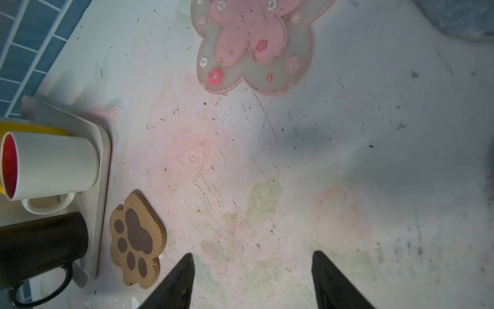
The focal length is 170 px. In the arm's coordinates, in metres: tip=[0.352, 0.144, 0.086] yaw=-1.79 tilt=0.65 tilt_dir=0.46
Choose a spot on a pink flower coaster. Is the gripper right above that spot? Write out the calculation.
Pink flower coaster: at (253, 45)
Where the gripper would land: (283, 221)
Offset right in the image: about -0.029 m
Offset up in the image: about 0.156 m
Image right, in the arm's axes = (cos(yaw), sin(yaw)) = (cos(-1.79), sin(-1.79)) = (-0.217, -0.976)
Image up, in the arm's axes = (-sin(yaw), cos(yaw)) = (0.976, -0.217)
Move = offset right * image right + offset up * image up = -0.029 * (-0.217, -0.976) + 0.156 * (0.976, -0.217) = (0.159, -0.006) m
New position = tip + move = (0.352, 0.144) + (0.159, -0.006) = (0.511, 0.138) m
Length of the move = sqrt(0.159^2 + (-0.006)^2) = 0.159 m
Lined up (within 0.02 m)? 0.159 >= 0.02, so no
